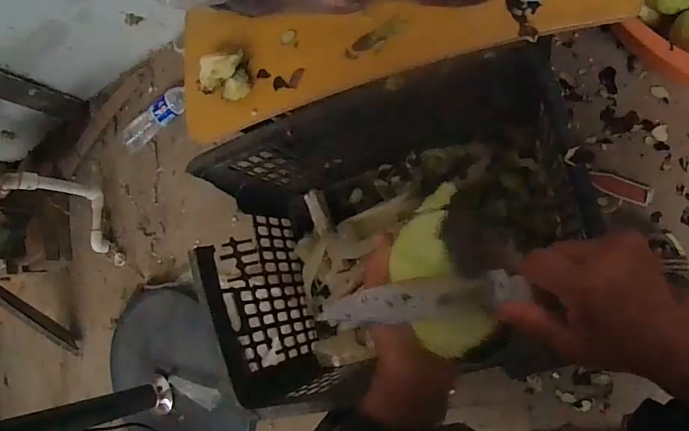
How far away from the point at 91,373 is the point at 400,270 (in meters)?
1.032

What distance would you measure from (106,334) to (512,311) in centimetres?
102.2

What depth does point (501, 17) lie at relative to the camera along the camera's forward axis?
1.514 feet

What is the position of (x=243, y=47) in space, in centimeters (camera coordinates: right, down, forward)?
(-14.4, -22.0, 57.7)

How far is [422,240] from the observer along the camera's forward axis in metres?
0.280

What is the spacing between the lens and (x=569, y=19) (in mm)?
438

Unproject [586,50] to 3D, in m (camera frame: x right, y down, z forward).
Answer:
(0.393, -0.298, 0.681)

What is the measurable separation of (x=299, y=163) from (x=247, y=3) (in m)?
0.292

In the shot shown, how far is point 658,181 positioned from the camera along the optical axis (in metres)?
0.622

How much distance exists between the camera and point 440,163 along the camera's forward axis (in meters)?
0.711

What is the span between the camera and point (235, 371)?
1.874 feet

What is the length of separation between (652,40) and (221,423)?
0.941 metres

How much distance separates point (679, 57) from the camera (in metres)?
0.459

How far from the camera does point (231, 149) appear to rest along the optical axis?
605 mm

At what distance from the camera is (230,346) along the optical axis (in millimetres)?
588

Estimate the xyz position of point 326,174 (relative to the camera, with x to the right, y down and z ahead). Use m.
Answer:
(-0.031, -0.067, 0.751)
